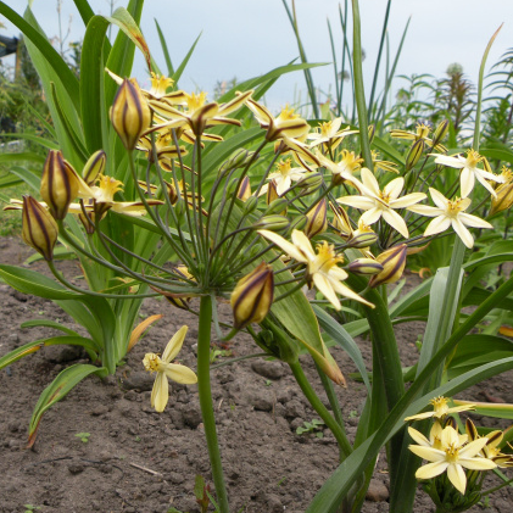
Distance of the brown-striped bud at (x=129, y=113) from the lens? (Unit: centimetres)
16.3 cm

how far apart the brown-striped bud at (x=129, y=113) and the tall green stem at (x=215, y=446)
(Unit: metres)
0.083 m

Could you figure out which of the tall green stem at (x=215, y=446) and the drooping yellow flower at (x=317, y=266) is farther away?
the tall green stem

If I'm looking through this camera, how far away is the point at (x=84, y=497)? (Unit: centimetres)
29.2 cm

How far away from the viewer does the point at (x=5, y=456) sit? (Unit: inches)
12.4 in

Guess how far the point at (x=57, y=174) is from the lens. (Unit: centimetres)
15.8 cm

